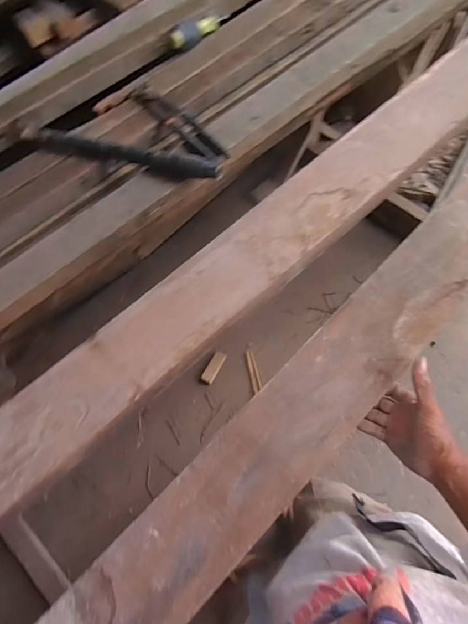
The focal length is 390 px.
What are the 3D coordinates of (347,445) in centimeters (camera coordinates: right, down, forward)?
(36.5, 42.9, 122.8)

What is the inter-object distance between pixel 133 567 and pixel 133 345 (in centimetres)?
26.0

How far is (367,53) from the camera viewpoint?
660 millimetres

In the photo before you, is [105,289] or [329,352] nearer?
[329,352]

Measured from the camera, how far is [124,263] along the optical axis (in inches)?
57.38

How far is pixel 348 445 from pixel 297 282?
577 millimetres

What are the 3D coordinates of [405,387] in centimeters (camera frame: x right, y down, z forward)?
(24.5, 10.8, 54.4)

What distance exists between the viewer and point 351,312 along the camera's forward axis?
533 millimetres

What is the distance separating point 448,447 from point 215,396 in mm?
897

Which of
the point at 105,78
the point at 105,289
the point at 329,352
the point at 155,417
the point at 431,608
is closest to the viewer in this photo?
the point at 431,608

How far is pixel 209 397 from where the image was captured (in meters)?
1.276

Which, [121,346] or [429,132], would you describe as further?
[429,132]

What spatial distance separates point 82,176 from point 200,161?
20.0cm

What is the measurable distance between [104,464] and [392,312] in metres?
1.008

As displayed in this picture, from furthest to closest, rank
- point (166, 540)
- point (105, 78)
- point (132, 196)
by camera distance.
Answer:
1. point (105, 78)
2. point (132, 196)
3. point (166, 540)

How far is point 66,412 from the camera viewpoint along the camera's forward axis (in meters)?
0.509

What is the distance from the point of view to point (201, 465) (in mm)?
479

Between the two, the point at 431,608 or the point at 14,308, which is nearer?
the point at 431,608

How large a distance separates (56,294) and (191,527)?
37.9 cm

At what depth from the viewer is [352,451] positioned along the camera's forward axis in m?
1.222

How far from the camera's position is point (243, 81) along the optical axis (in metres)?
0.668

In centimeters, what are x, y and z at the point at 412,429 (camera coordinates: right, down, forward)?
(23.0, 15.0, 48.8)

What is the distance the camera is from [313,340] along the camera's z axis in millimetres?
518
